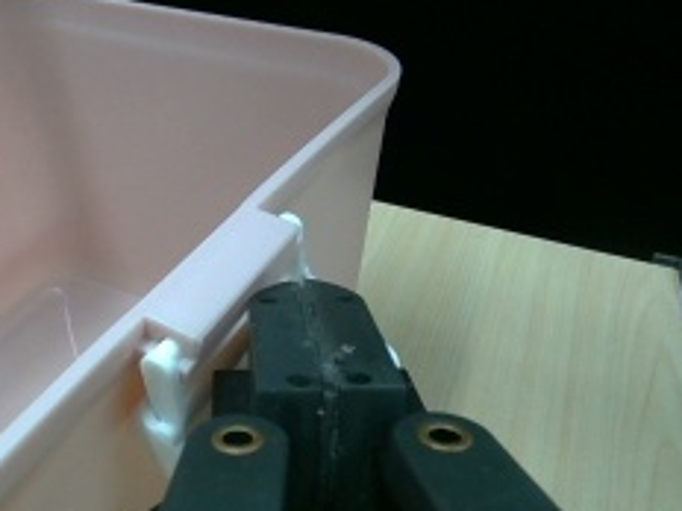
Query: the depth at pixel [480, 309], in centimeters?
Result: Approx. 29.4 centimeters.
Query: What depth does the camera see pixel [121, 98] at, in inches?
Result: Approx. 8.9 inches.
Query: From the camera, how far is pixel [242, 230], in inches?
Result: Approx. 3.6 inches.
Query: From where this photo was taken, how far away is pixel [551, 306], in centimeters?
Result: Approx. 30.0 centimeters.
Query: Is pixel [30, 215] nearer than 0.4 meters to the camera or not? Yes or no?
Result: Yes.
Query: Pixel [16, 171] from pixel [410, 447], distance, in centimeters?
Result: Approx. 22.8 centimeters.
